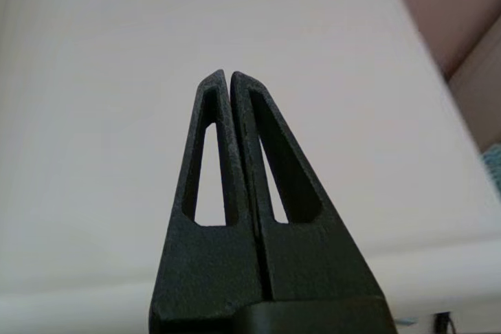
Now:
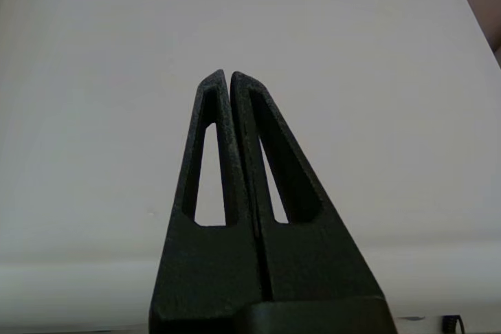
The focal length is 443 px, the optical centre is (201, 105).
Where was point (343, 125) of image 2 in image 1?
[312, 150]
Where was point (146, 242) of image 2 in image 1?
[141, 265]
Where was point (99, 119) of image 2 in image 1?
[94, 157]
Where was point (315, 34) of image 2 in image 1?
[284, 67]
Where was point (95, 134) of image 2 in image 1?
[91, 170]
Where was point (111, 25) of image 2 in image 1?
[100, 68]
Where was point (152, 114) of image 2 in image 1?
[141, 149]
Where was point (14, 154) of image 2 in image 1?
[19, 192]
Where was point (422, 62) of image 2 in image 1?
[380, 88]
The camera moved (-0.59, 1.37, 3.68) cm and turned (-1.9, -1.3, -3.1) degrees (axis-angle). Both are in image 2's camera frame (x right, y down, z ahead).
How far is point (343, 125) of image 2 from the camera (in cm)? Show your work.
In image 1: (312, 150)
Lens distortion: small
With the camera's turn undone = (312, 150) rotated by (1.9, 1.3, 3.1) degrees = (320, 142)
Shift in x = 320 − 343 = -23 px
Pixels from centre = 320 − 201 = 119 px
Depth = (focal length × move right − pixels from centre × move ahead) / shift = (443 × (-0.59) − 119 × 3.68) / (-23) = (-261.37 − 437.92) / (-23) = -699.29 / (-23) = 30.4 cm
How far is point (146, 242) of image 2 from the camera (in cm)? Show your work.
In image 1: (141, 265)
Lens distortion: small
With the camera's turn undone = (141, 265) rotated by (1.9, 1.3, 3.1) degrees = (144, 245)
Shift in y = 245 − 242 = 3 px, too small to triangulate
Depth ≈ 25.5 cm
